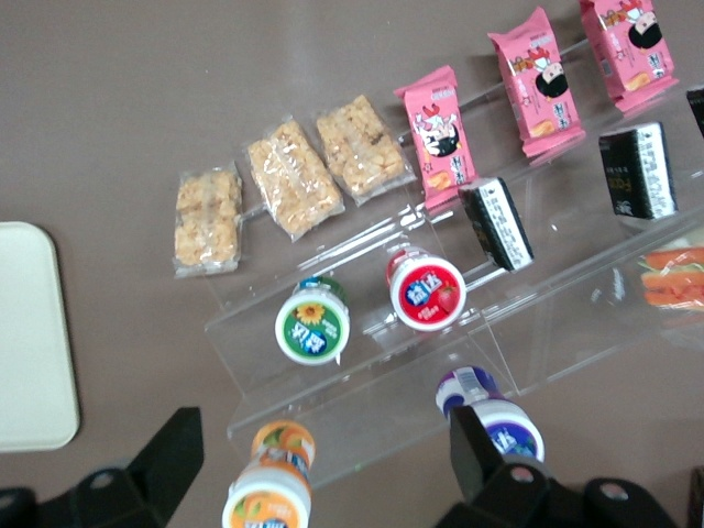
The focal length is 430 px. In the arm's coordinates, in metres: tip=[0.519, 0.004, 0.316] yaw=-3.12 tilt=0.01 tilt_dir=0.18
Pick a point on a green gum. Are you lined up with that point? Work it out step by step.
Green gum: pixel (314, 320)
Going straight down, the gripper lands at: (346, 307)
Gap right in the image ≈ -0.024 m
Gap up in the image ≈ -0.007 m
Image right, in the arm's axes = (cos(yaw), sin(yaw)) = (cos(-3.12), sin(-3.12)) = (-1.000, -0.022)
Image up, in the arm's axes = (-sin(yaw), cos(yaw)) = (0.022, -1.000)
Move = gap right · image right + gap up · image up = -0.024 · (-1.000, -0.022) + (-0.007) · (0.022, -1.000) = (0.024, 0.008) m
Goal = tip + move = (0.519, 0.004) + (0.024, 0.008) = (0.543, 0.012) m
Length of the move = √(0.024² + 0.008²) = 0.025 m
Lined up (within 0.02 m)? 0.025 ≥ 0.02, so no
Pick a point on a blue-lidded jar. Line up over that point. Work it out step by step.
Blue-lidded jar: pixel (501, 425)
Going straight down, the gripper lands at: (346, 307)
Gap right in the image ≈ 0.097 m
Gap up in the image ≈ -0.062 m
Image right, in the arm's axes = (cos(yaw), sin(yaw)) = (cos(-3.12), sin(-3.12)) = (-1.000, -0.022)
Image up, in the arm's axes = (-sin(yaw), cos(yaw)) = (0.022, -1.000)
Move = gap right · image right + gap up · image up = 0.097 · (-1.000, -0.022) + (-0.062) · (0.022, -1.000) = (-0.098, 0.060) m
Goal = tip + move = (0.519, 0.004) + (-0.098, 0.060) = (0.421, 0.064) m
Length of the move = √((-0.098)² + 0.060²) = 0.115 m
Lined up before moving (within 0.02 m)? 0.115 ≥ 0.02, so no
